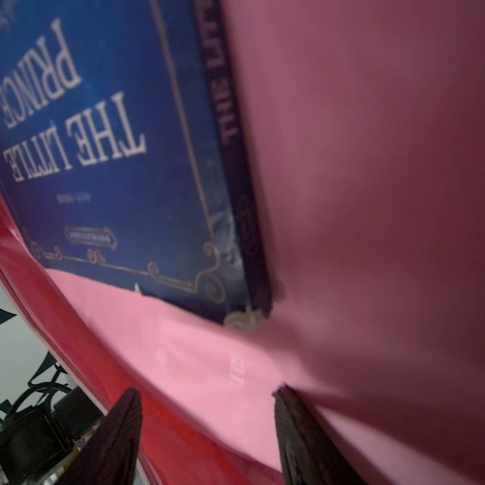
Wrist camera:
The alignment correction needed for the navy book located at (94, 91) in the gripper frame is 0.033 meters left and 0.089 meters up.
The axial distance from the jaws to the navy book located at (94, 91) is 0.008 meters.
